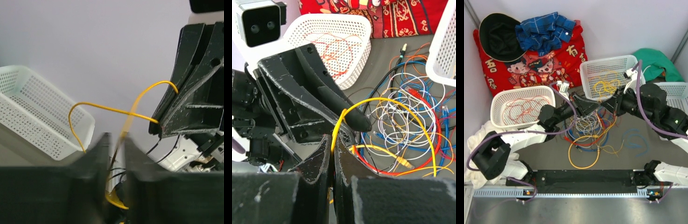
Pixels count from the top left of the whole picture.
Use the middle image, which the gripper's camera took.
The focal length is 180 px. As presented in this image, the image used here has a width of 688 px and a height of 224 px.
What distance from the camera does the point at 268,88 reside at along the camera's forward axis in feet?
0.660

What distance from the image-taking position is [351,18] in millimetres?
566

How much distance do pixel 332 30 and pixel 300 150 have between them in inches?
17.47

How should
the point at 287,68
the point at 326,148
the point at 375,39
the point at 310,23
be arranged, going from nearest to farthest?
the point at 326,148 < the point at 287,68 < the point at 375,39 < the point at 310,23

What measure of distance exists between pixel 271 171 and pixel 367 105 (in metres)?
0.403

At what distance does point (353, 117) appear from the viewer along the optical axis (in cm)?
17.4

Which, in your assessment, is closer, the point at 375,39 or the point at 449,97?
the point at 449,97

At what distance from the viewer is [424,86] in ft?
1.546

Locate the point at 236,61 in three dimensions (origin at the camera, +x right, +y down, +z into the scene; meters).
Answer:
(-0.407, -0.192, 0.675)

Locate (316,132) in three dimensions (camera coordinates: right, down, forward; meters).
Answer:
(-0.030, 0.022, 0.194)

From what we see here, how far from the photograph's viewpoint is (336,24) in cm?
62.9

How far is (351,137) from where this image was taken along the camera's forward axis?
0.539 ft

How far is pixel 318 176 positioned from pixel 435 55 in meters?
0.406

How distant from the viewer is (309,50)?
20.9cm

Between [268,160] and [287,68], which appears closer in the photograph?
[287,68]

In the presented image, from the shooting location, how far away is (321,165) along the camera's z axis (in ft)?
0.275

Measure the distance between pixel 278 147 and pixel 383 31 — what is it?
503 mm
